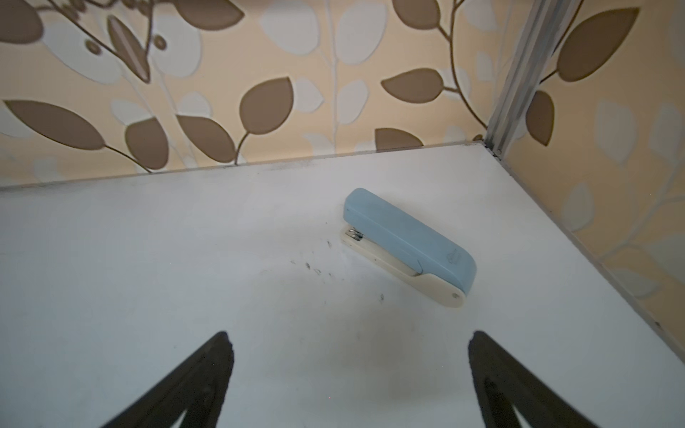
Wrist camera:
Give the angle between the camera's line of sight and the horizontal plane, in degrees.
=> 45 degrees
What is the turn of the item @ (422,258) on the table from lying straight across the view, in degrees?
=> 39 degrees
